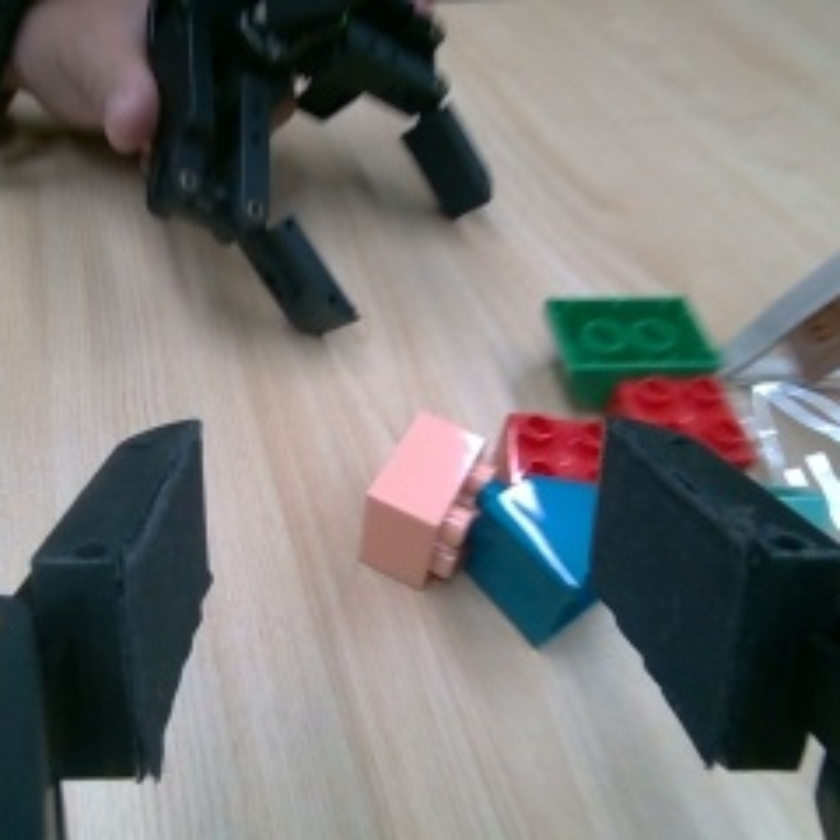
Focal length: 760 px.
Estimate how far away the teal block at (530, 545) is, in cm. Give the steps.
Physical size ≈ 4.1 cm
Edge pixels: (527, 638), (533, 477)
Size in the image = √((533 - 527)² + (638 - 477)²) = 161 px
Depth = focal length · physical size / size in the image = 760 · 4.1 / 161 = 19.4 cm
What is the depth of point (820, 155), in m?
0.356
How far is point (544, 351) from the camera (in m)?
0.262
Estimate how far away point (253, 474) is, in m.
0.223
